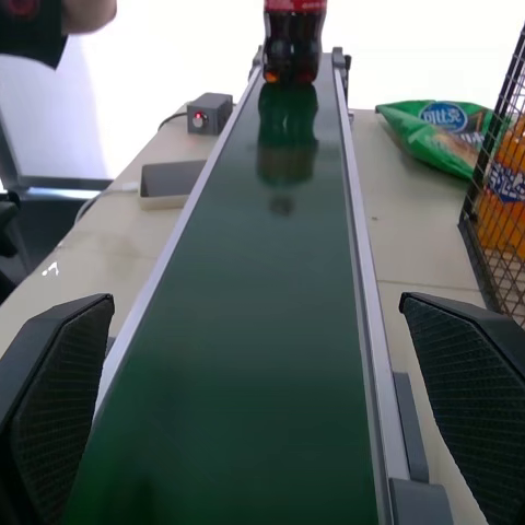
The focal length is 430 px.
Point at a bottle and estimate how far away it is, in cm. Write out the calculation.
Location: (292, 21)
Endpoints: (265, 41), (321, 42)
Span in the image = √((321 − 265)² + (42 − 41)²) = 56 px
Physical span ≈ 5.5 cm
Depth = focal length × physical span / span in the image = 430 × 5.5 / 56 = 42.2 cm
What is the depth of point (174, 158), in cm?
50.5
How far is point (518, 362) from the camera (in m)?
0.065
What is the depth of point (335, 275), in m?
0.179
